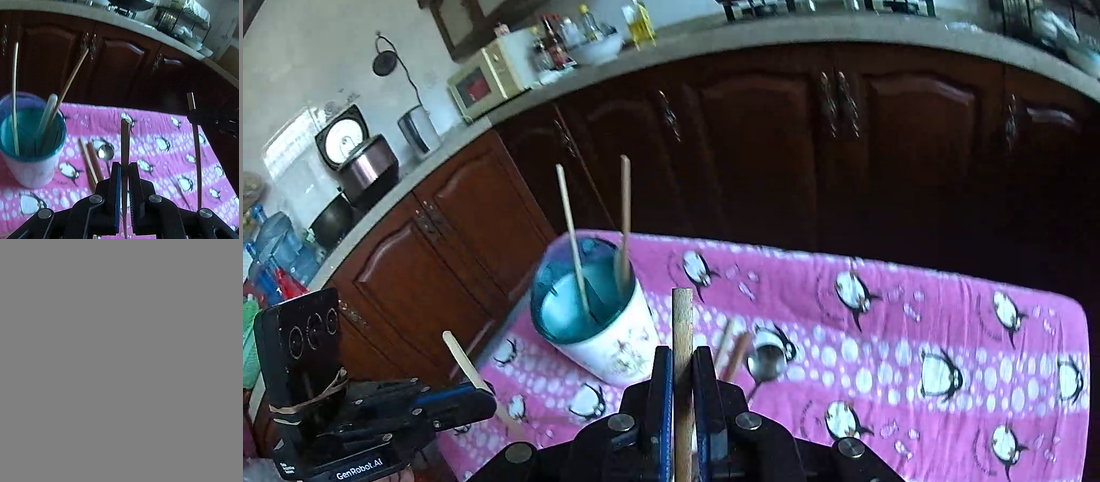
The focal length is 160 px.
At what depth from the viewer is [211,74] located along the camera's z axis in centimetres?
95.1

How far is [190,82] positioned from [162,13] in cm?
67.9

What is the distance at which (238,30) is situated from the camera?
112.2cm

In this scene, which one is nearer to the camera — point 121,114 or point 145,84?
point 121,114

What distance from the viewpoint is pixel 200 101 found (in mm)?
1047

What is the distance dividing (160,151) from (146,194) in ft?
1.321

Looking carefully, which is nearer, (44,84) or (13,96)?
(13,96)

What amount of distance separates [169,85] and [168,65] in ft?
0.568

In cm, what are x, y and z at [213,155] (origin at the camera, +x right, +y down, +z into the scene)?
(35.5, 13.1, 53.7)

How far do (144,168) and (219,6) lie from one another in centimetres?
190.8

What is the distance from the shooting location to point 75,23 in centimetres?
63.7

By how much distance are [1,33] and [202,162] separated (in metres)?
0.972

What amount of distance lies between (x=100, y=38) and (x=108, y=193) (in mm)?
787

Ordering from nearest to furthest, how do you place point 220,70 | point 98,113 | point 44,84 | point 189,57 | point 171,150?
point 98,113, point 171,150, point 44,84, point 220,70, point 189,57

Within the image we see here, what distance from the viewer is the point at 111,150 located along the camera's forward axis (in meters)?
0.401

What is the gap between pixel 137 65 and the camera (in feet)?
2.985

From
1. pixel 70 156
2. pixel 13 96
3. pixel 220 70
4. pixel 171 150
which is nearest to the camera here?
pixel 13 96

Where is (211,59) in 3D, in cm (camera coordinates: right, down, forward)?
(93.6, -63.1, 141.7)

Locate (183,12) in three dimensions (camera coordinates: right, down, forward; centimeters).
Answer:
(51.4, -89.0, 106.2)

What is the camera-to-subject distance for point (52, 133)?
0.261 meters

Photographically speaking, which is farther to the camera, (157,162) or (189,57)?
(189,57)

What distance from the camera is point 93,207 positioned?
2.82 inches

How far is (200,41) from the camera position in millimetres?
1158
